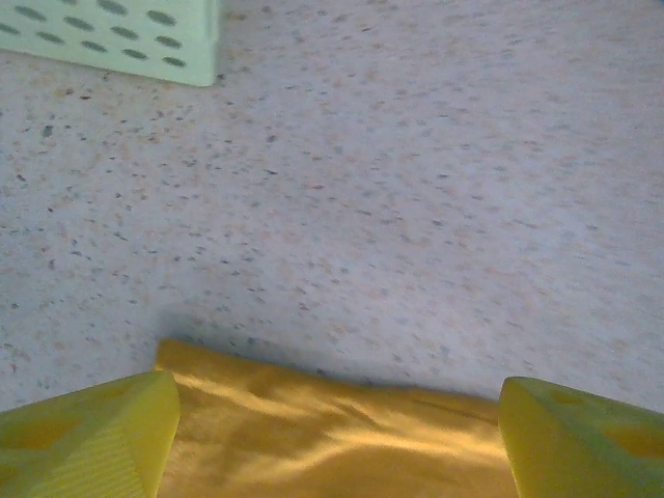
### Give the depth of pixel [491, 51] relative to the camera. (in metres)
0.230 metres from the camera.

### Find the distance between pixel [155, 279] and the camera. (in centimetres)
17.7 centimetres from the camera.

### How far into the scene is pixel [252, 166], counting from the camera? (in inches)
Somewhere near 7.5 inches.

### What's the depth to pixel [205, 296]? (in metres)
It's 0.182 metres away.

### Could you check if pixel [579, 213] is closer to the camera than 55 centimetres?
yes

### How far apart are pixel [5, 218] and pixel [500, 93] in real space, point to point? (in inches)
Somewhere around 9.9 inches.

